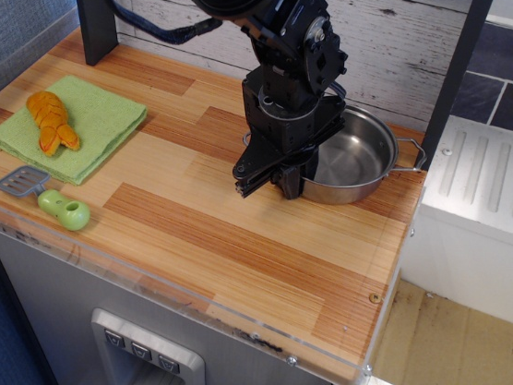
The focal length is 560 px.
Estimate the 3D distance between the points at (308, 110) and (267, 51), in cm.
4.7
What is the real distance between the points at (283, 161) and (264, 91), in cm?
6.4
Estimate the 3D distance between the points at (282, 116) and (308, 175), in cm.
9.2
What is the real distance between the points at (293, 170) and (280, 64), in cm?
10.0
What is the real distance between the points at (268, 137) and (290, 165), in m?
0.027
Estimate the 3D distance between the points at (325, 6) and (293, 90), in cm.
5.9
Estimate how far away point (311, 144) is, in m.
0.421
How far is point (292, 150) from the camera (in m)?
0.402
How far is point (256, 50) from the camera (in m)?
0.349
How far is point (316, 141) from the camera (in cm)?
42.2
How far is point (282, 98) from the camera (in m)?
0.362
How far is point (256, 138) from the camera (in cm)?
41.2
